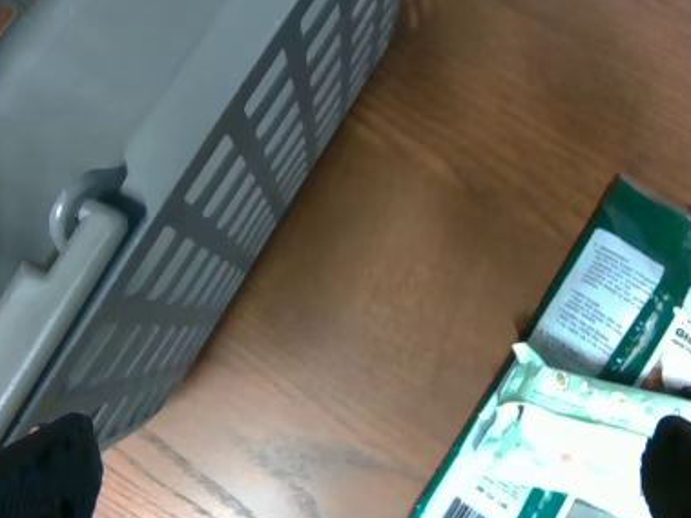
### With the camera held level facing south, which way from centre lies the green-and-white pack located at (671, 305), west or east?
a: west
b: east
a: west

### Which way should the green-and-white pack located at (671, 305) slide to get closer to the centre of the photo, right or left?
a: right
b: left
b: left

